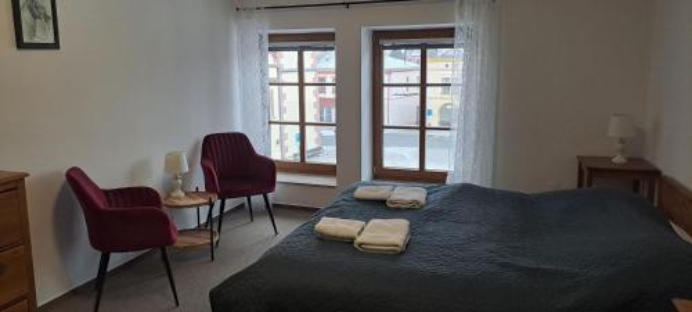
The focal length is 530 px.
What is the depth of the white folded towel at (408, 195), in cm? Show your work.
Opposite edges: (387, 198), (426, 199)
Actual size: about 23.4 cm
Apparent size = sqrt((426 - 387)^2 + (199 - 198)^2) = 39 px
Depth = focal length * actual size / apparent size = 530 * 23.4 / 39 = 318.0 cm
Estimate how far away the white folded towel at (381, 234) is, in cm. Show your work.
Opposite edges: (356, 237), (409, 237)
Actual size: about 25.5 cm
Apparent size = 409 - 356 = 53 px
Depth = focal length * actual size / apparent size = 530 * 25.5 / 53 = 255.0 cm
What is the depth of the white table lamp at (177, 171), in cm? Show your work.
Opposite edges: (176, 150), (176, 198)
Actual size: about 36.0 cm
Apparent size = 198 - 150 = 48 px
Depth = focal length * actual size / apparent size = 530 * 36.0 / 48 = 397.5 cm
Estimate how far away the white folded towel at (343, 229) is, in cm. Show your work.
Opposite edges: (314, 225), (360, 232)
Actual size: about 23.1 cm
Apparent size = sqrt((360 - 314)^2 + (232 - 225)^2) = 47 px
Depth = focal length * actual size / apparent size = 530 * 23.1 / 47 = 260.5 cm
